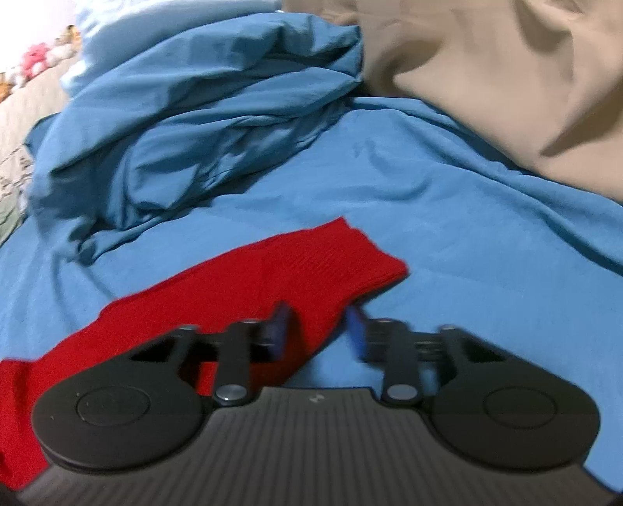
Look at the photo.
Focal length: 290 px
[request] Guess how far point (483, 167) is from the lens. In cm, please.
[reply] 22.4
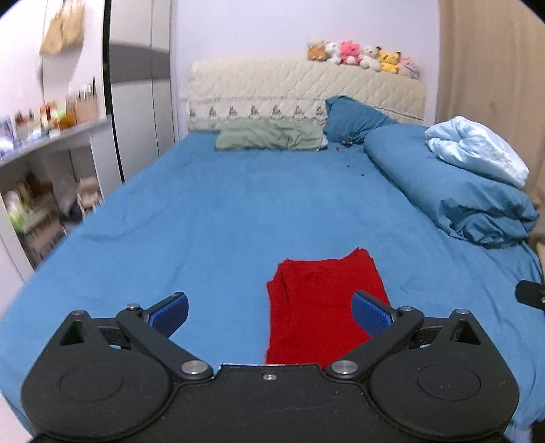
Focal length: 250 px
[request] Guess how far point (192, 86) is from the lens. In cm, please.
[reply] 166.9
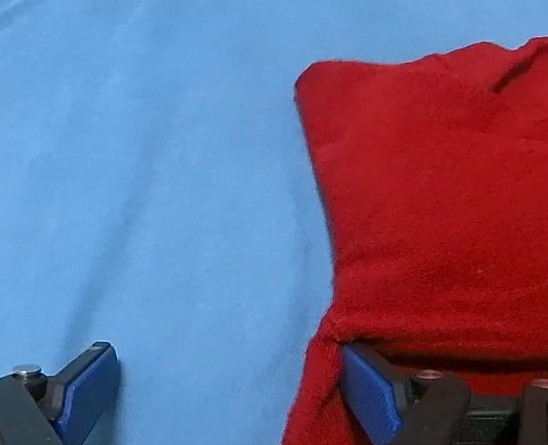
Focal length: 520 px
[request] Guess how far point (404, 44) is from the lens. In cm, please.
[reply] 29.0
